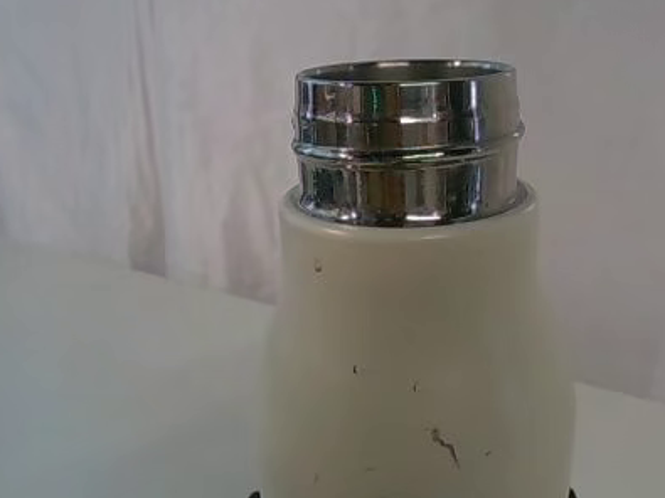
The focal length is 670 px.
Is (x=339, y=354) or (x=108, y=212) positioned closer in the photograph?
(x=339, y=354)

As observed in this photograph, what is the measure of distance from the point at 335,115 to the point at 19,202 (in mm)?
812

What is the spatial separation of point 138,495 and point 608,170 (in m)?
0.359

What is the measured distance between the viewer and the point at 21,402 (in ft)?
1.457

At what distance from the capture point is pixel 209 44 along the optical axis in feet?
2.020

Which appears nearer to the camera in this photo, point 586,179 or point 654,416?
point 654,416

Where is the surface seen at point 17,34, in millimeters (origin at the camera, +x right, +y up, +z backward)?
(-331, 226, -743)

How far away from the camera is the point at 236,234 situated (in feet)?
2.172

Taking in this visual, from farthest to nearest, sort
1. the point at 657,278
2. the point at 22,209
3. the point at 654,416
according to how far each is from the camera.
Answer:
the point at 22,209 > the point at 657,278 > the point at 654,416

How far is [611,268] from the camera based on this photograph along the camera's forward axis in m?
0.460

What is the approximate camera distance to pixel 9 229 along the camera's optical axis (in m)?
0.862

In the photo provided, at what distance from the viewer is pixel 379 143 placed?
11.1 centimetres

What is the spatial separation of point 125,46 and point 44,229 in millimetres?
272

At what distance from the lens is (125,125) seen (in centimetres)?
70.1

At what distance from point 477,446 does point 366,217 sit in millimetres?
48

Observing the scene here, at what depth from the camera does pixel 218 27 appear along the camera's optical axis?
606mm

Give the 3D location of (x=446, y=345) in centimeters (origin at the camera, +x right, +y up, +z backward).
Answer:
(2.0, -1.7, -11.6)

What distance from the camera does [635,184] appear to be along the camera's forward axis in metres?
0.438

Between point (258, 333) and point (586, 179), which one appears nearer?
point (586, 179)

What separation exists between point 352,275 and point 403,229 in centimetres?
1.2

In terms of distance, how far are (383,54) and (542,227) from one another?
18.2cm

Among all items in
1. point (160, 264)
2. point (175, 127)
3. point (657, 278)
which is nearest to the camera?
point (657, 278)

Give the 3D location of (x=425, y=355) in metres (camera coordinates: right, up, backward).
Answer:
(0.016, -0.019, -0.115)
